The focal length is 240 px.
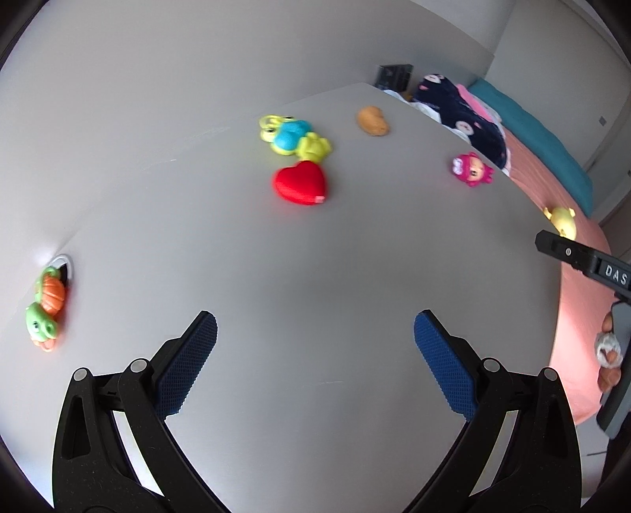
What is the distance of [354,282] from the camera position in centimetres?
19.0

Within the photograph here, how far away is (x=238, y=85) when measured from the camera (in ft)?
0.760

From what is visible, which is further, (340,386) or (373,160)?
(373,160)

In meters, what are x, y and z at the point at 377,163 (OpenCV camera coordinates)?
(0.070, -0.103, 0.265)

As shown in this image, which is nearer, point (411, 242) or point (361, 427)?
point (361, 427)

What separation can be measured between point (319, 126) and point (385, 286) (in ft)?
0.729

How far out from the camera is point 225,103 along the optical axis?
0.786 feet

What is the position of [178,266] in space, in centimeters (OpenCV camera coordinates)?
(-11.3, 1.2, 17.6)

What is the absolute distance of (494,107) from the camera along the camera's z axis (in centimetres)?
115.0

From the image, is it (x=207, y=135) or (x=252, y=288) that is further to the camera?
(x=207, y=135)

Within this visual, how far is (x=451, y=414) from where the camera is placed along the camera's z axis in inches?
5.62

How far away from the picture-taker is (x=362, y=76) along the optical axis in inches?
15.20

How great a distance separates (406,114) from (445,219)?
0.764 feet

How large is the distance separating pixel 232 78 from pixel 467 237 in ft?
1.061

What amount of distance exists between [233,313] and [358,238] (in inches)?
4.72

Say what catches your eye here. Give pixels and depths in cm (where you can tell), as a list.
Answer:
- green-orange toy (47, 307)
- counter (315, 256): 19.7 cm

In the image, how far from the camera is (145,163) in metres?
0.209

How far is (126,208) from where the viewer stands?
195mm
